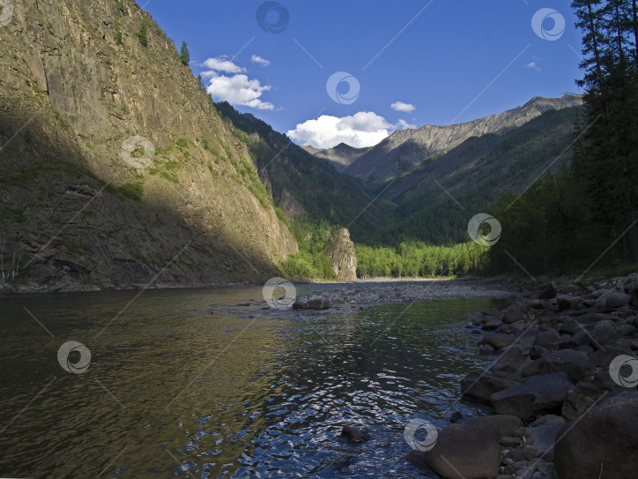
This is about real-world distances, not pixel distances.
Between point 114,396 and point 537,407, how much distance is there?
488 inches

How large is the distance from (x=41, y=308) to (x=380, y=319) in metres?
31.7

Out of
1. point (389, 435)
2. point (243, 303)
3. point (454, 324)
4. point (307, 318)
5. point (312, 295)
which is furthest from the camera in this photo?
point (312, 295)

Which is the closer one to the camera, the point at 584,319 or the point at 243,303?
the point at 584,319

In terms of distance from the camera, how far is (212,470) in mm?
8117

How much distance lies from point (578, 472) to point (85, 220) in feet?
288

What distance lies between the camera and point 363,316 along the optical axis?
113ft

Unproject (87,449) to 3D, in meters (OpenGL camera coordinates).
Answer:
(-5.23, -4.76, -9.03)

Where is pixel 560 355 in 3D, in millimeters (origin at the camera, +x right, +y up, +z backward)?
(8190, -3938, -13033)

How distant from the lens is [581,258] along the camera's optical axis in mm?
54178

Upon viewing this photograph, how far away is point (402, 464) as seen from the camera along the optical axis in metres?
8.37

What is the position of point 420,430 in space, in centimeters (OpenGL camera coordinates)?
(264, -493, -1007)

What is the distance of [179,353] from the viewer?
18846 millimetres

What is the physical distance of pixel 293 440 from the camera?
9.64m

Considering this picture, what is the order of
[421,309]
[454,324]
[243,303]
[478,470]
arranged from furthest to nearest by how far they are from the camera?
[243,303], [421,309], [454,324], [478,470]

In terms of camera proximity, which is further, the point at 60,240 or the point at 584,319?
the point at 60,240

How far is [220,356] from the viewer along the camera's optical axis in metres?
18.4

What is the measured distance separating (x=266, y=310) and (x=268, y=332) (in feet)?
44.0

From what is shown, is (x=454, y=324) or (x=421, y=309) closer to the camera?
(x=454, y=324)

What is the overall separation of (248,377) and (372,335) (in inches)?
436

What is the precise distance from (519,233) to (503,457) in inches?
3017

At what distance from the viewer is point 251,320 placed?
31.5m

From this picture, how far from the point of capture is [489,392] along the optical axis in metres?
11.7
